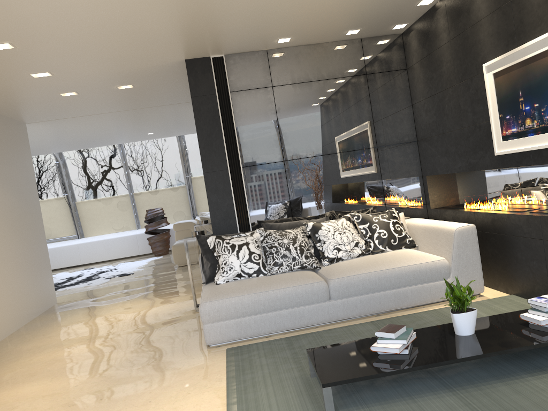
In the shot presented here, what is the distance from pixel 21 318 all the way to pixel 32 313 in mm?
373

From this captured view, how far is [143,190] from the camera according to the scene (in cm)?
1305

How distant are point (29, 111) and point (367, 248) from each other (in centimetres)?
511

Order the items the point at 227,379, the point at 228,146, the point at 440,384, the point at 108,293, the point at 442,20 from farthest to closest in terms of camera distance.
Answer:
1. the point at 108,293
2. the point at 228,146
3. the point at 442,20
4. the point at 227,379
5. the point at 440,384

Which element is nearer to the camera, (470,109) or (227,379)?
(227,379)

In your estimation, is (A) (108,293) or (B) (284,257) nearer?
(B) (284,257)

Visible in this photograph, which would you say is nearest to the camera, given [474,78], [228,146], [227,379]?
[227,379]

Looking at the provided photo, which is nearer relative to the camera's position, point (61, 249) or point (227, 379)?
point (227, 379)

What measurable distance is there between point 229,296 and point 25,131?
17.1 feet

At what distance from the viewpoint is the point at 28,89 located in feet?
18.4

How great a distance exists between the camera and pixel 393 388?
9.28 feet

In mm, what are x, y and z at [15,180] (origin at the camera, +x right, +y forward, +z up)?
(-3695, 6777, 355)

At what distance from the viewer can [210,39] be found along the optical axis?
16.0ft

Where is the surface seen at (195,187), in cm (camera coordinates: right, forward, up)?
(-218, 1318, 51)

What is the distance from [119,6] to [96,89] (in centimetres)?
258

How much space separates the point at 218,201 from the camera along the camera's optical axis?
18.0ft

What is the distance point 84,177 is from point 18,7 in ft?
32.1

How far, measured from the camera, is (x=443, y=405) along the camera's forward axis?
255cm

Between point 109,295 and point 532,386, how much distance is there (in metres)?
6.46

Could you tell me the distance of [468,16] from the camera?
4.30 m

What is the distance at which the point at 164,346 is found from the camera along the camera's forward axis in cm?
442

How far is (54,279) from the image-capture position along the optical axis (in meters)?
10.7

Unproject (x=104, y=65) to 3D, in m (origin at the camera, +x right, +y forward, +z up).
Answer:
(-1.85, 5.15, 1.53)
